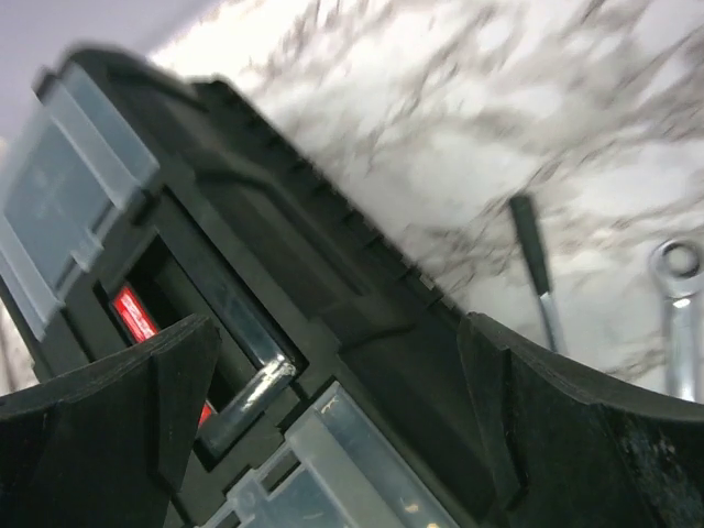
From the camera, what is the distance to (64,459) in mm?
71

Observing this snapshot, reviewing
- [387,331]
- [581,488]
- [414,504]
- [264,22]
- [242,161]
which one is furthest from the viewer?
[264,22]

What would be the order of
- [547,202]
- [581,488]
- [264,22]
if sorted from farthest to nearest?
[264,22] → [547,202] → [581,488]

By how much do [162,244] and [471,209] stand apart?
24.5 cm

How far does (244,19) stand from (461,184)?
316 mm

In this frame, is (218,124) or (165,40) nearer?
(218,124)

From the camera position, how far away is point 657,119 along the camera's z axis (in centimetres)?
31.4

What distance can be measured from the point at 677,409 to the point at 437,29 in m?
0.400

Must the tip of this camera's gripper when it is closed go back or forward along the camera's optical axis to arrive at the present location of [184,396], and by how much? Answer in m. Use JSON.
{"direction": "back", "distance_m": 0.030}

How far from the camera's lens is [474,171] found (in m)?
0.366

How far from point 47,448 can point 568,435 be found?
86 millimetres

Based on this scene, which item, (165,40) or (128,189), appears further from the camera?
(165,40)

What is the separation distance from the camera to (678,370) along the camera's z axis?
297 mm

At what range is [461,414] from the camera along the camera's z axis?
0.648 feet

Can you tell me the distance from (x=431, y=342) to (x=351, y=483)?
0.087 metres

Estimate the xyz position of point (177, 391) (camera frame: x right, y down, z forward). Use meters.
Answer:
(-0.047, 0.033, 0.115)

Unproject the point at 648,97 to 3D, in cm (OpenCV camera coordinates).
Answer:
(21.8, -12.5, 31.7)

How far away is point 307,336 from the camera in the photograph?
0.618 feet

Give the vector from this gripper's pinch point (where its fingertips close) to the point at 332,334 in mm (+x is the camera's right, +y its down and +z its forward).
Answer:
(-3, 10, 37)

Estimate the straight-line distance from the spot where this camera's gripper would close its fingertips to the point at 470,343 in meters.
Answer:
0.045

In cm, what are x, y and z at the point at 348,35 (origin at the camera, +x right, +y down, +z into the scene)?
(-0.7, -22.8, 42.4)

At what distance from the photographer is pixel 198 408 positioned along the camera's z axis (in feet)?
0.428

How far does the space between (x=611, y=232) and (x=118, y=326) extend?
339mm

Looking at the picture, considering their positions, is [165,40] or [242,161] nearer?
[242,161]

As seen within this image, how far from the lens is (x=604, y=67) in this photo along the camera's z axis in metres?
0.330

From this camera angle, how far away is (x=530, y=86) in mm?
351

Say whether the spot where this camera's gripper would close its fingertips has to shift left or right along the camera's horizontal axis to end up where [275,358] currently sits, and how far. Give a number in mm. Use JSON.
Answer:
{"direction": "left", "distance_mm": 29}
